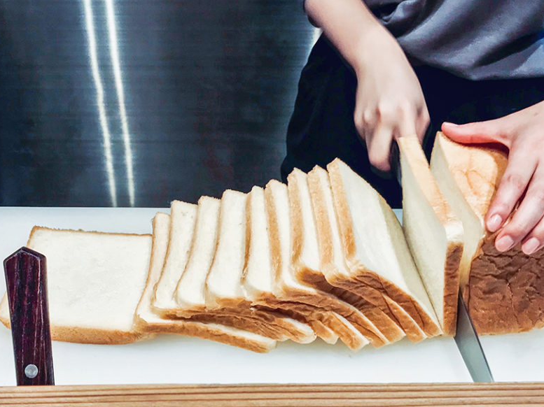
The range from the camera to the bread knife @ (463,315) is 67 cm.
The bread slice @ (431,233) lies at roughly 68 cm from the camera.
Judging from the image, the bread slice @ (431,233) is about 15 cm long.
